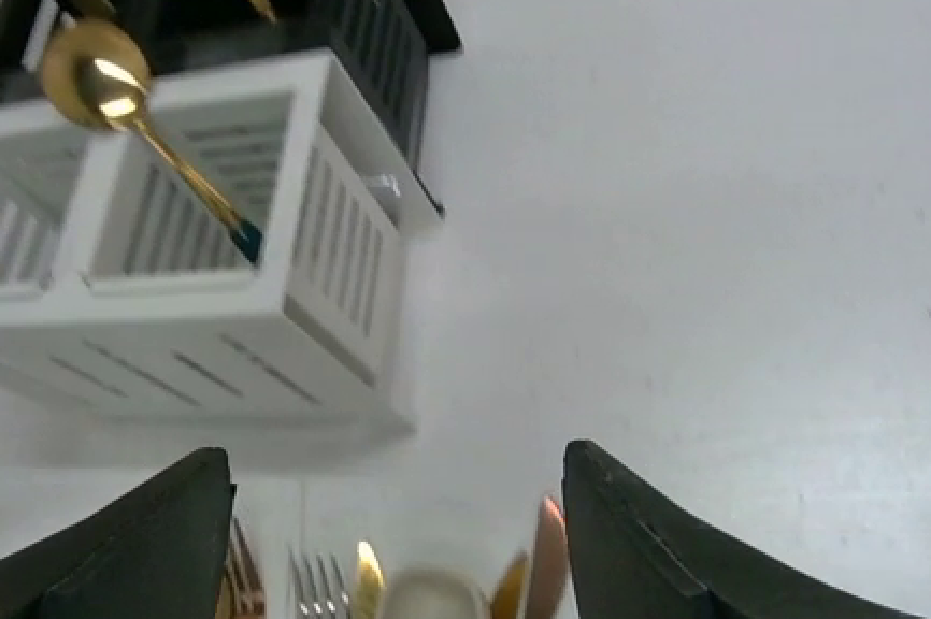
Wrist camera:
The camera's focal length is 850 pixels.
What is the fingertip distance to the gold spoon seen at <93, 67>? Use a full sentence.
The distance from the fingertips to the gold spoon seen at <93, 67> is 9.8 inches.
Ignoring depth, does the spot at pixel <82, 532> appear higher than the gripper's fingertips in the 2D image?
No.
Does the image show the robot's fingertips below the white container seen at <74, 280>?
Yes.
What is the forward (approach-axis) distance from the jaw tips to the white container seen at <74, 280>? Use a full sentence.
For the fingertips to be even with the white container seen at <74, 280>, the arm must advance 5.5 inches.
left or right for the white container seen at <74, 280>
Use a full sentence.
Aligning the TCP with the white container seen at <74, 280> requires a shift to the left.
